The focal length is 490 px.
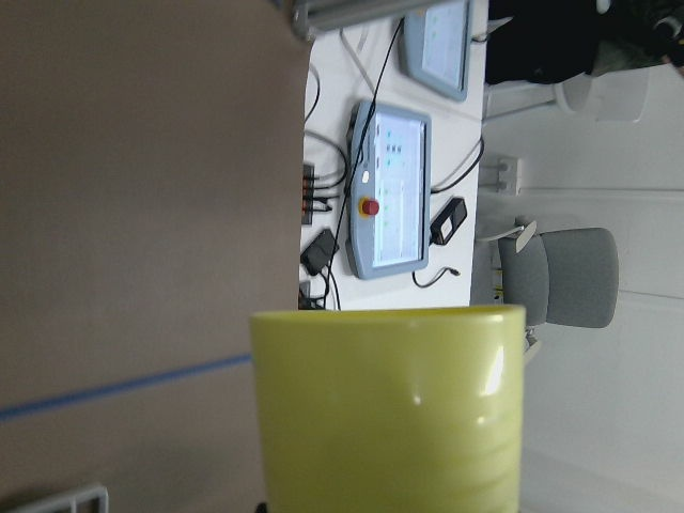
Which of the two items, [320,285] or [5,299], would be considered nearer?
[5,299]

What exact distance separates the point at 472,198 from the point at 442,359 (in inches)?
43.16

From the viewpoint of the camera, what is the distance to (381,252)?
0.846 m

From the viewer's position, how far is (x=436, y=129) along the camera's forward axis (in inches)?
39.65

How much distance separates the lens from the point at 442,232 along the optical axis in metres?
1.028

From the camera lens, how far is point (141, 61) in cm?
42.5

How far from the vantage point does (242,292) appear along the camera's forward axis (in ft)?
1.750

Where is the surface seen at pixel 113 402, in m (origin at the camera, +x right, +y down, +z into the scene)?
(-0.203, 0.131, 0.437)

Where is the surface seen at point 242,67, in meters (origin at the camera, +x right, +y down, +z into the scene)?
(-0.103, -0.191, 0.504)

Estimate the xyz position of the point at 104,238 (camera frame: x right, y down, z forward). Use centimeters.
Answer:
(-20.1, -1.3, 41.6)

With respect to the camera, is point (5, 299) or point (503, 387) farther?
point (5, 299)

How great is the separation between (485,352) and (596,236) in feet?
6.529

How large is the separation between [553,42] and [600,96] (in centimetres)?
77.2

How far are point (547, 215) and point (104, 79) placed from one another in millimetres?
2207

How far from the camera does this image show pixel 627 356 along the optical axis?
2123 mm

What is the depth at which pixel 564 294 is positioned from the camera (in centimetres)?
201.1

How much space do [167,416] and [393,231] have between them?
1.676 feet

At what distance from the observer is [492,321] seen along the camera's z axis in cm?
11.6

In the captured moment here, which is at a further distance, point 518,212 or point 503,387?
point 518,212

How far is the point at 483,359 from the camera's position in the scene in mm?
114

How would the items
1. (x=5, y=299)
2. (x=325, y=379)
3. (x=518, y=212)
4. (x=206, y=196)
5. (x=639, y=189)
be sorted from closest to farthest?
(x=325, y=379) < (x=5, y=299) < (x=206, y=196) < (x=639, y=189) < (x=518, y=212)

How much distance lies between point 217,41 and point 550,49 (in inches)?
46.24

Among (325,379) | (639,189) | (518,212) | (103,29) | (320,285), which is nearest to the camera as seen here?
(325,379)
